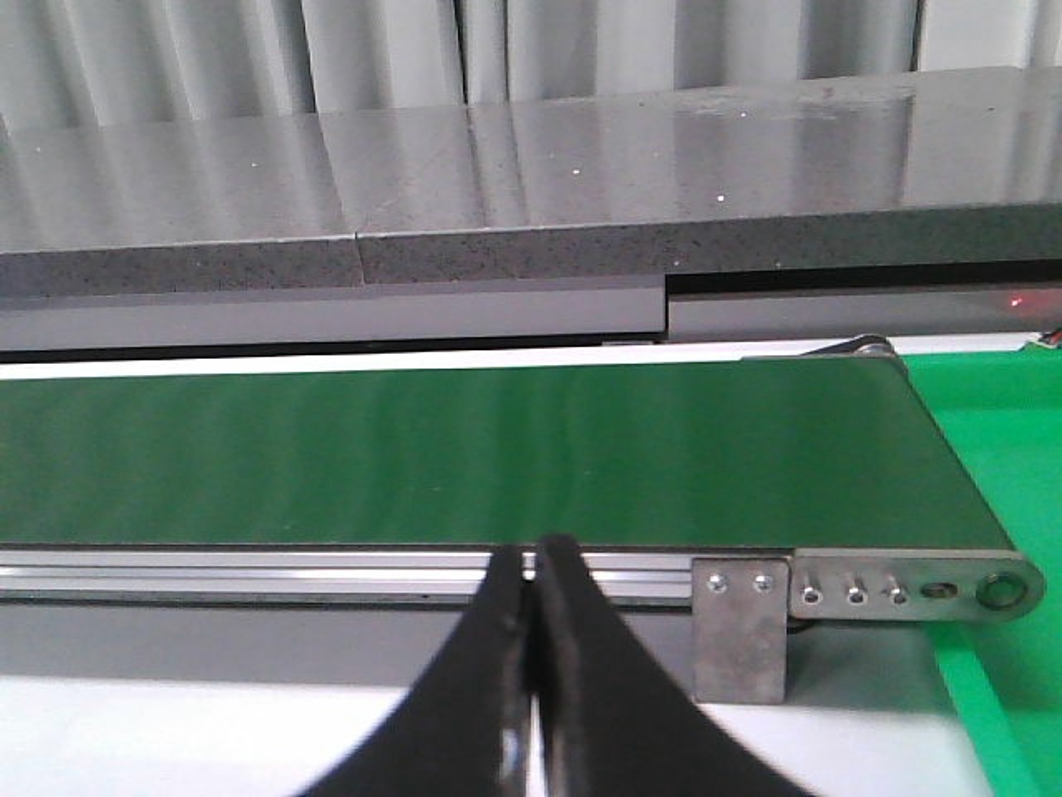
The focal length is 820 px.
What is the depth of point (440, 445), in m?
0.368
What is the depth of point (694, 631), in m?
0.304
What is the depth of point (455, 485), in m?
0.339
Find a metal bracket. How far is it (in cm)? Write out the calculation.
Position in the image: (739, 593)
Opposite edges: (694, 630), (785, 630)
Apparent size = 785 - 694 = 91 px
Actual size ≈ 3.2 cm
Distance from the camera = focal length × actual size / apparent size = 820 × 3.2 / 91 = 28.8 cm
